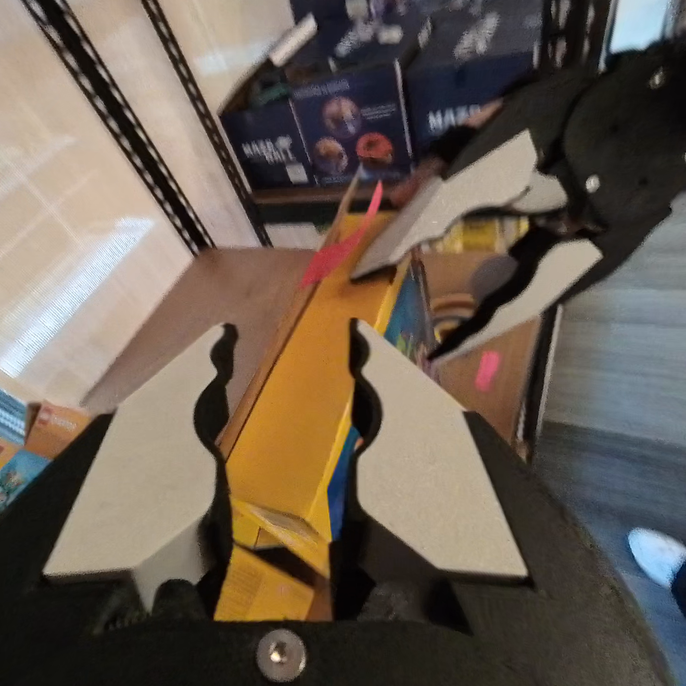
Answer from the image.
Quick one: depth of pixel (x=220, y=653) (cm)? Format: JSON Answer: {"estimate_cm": 4.7}
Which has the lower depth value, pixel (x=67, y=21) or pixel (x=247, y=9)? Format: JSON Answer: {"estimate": "pixel (x=67, y=21)"}
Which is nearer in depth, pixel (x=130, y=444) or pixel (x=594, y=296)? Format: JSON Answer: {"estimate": "pixel (x=130, y=444)"}
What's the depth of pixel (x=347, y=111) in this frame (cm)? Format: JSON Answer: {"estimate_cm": 70.2}
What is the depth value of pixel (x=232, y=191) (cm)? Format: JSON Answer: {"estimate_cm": 87.0}
